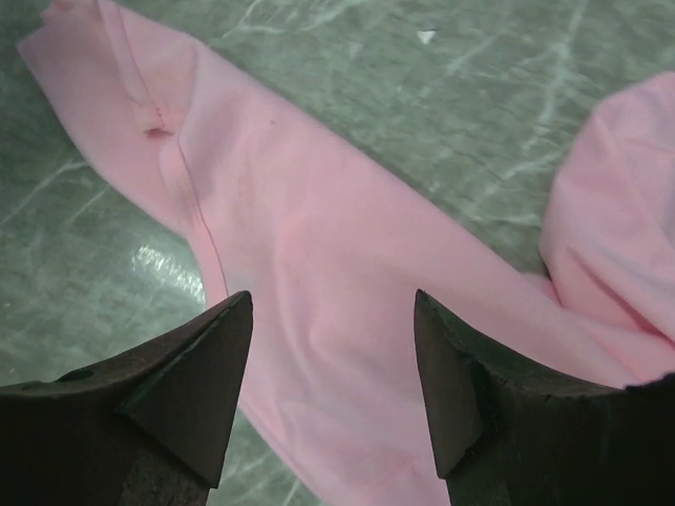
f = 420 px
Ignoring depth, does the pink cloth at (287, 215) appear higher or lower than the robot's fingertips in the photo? Higher.
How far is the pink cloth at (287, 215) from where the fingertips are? 0.107 m.
